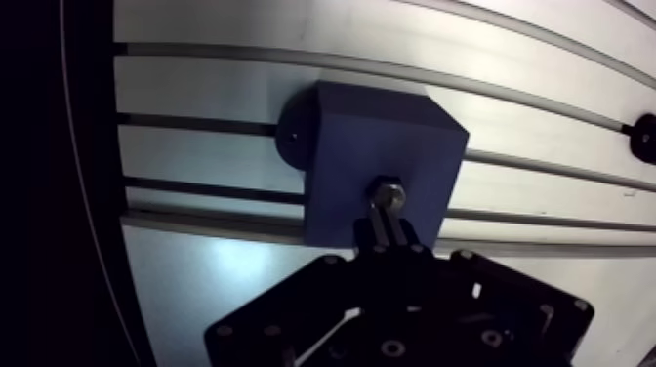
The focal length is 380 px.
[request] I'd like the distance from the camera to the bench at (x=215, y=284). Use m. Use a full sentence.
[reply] The bench at (x=215, y=284) is at a depth of 0.291 m.
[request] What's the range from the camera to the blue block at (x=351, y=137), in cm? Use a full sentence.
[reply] In camera coordinates, the blue block at (x=351, y=137) has a depth of 17.3 cm.
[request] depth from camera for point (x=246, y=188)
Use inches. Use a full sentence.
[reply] From the viewpoint of this photo, point (x=246, y=188) is 10.4 in away.
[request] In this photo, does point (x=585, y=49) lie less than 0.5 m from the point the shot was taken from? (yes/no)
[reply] yes
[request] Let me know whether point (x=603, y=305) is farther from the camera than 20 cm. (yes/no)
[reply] yes
